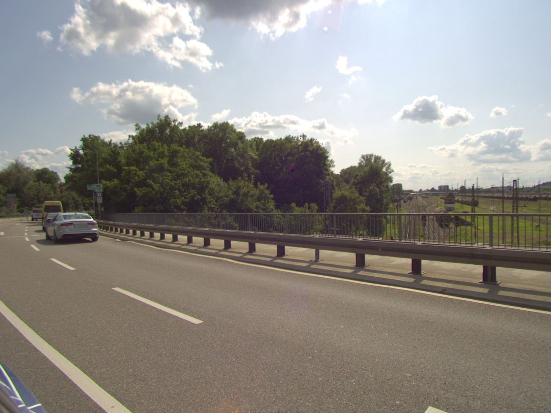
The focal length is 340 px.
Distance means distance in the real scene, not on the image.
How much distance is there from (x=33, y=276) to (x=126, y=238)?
34.1 feet

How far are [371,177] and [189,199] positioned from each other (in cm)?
4958

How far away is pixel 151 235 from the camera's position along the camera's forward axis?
16705 mm

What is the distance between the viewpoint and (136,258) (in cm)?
1095

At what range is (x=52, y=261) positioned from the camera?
10641mm

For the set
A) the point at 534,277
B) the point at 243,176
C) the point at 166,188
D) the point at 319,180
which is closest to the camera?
the point at 534,277

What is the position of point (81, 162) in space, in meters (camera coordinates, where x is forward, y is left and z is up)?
(52.09, 29.24, 6.46)

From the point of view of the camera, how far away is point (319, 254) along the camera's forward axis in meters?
9.91

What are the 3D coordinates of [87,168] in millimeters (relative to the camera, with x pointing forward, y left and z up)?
(46591, 25321, 4986)

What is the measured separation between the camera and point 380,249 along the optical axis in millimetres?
7436

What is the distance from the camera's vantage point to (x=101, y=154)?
46754mm

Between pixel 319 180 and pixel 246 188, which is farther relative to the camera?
pixel 319 180

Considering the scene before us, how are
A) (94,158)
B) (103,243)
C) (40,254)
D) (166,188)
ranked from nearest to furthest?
(40,254) < (103,243) < (166,188) < (94,158)

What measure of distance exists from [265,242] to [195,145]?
56.4 m

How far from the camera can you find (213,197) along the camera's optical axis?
42.2 metres

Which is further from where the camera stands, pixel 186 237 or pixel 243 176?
pixel 243 176

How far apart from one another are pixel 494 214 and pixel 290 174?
202 feet

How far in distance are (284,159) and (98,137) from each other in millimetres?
35474

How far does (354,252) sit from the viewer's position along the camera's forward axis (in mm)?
7729

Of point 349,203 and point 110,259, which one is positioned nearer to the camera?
point 110,259

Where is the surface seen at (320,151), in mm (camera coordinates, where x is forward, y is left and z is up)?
(70555, -9218, 11057)

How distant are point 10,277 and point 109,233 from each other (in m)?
15.8

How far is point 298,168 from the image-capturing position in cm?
6630
